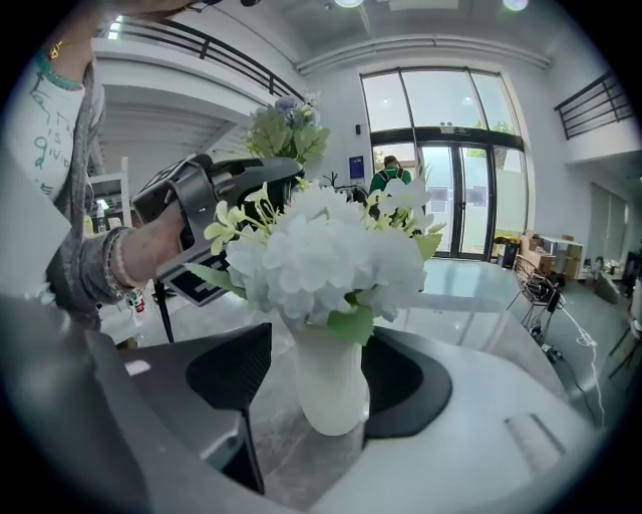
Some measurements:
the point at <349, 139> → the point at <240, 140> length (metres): 2.2
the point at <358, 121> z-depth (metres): 2.5
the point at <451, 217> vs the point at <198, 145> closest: point at <198, 145>
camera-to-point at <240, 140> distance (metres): 2.3
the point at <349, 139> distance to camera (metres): 2.7
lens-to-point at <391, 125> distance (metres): 2.4
